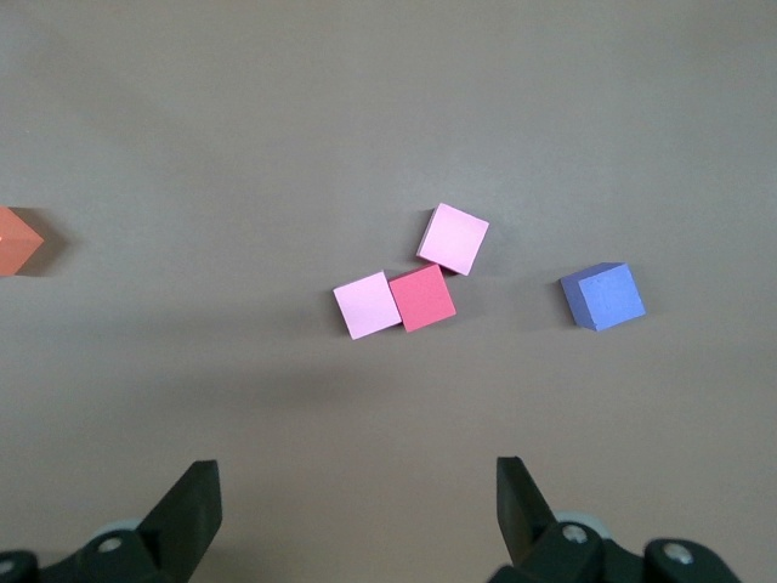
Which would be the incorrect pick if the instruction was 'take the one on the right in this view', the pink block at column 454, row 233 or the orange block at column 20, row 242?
the orange block
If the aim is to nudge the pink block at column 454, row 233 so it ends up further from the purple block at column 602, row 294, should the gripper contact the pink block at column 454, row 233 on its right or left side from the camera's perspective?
right
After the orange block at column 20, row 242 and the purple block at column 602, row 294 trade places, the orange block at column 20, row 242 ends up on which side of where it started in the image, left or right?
right
